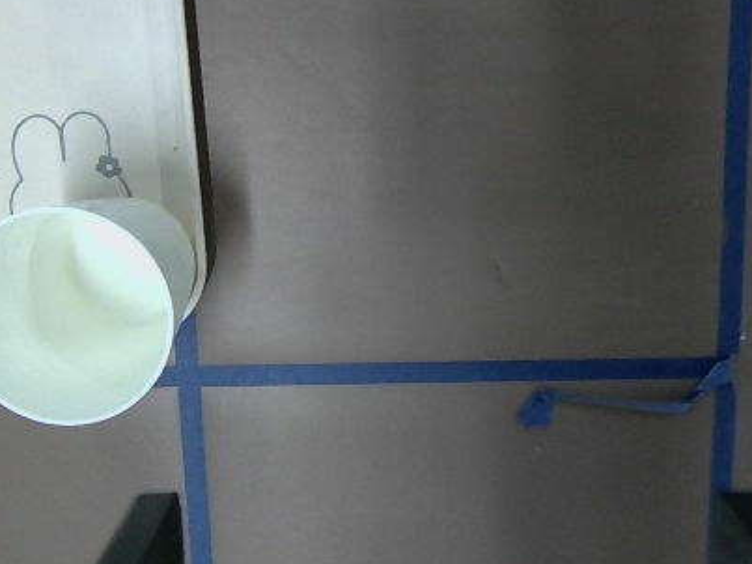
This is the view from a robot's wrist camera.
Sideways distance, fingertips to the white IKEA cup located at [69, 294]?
left 14.9 cm
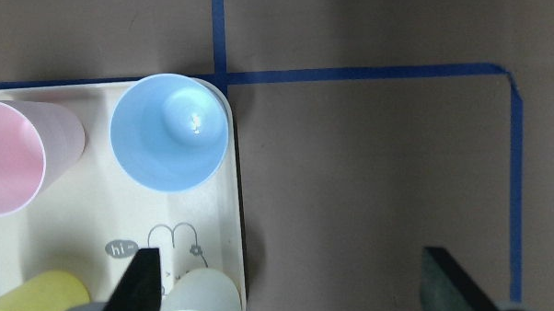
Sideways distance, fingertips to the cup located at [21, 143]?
left 19.7 cm
